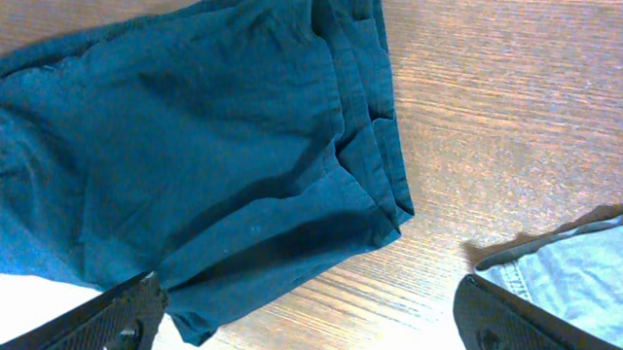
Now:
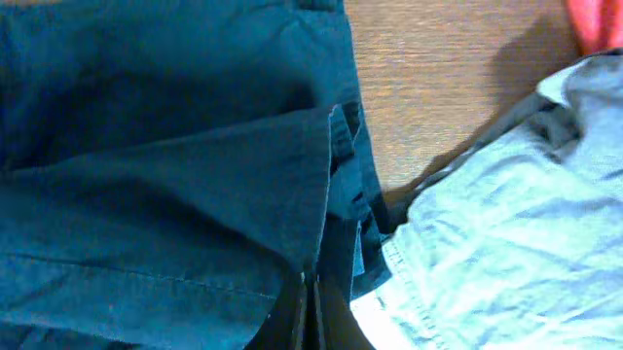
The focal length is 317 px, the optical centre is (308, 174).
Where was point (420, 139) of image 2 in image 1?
[585, 183]
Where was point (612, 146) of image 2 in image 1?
out of view
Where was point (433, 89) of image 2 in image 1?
[616, 136]
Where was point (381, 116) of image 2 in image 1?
[546, 150]
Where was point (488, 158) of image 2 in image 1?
out of view
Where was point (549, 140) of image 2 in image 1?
out of view
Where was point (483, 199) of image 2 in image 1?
out of view
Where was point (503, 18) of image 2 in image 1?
out of view
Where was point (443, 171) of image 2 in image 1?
[607, 222]
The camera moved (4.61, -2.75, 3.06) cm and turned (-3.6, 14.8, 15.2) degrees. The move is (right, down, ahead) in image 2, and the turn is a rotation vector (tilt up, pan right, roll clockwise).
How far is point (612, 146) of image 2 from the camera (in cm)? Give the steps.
Same point in image 1: out of view, so can't triangulate
Depth ≈ 19.1 cm
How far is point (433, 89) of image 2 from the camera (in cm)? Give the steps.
Same point in image 1: (616, 136)
Lens distortion: small
Without the rotation = (616, 136) rotated by (3.6, -14.8, -15.2) degrees = (472, 67)
Shift in x = 472 - 433 = 39 px
Pixels from centre = 472 - 308 = 164 px
Depth = (focal length × move right - pixels from centre × move ahead) / shift = (317 × 4.61 - 164 × 3.06) / 39 = (1461.37 - 501.84) / 39 = 959.53 / 39 = 24.6 cm
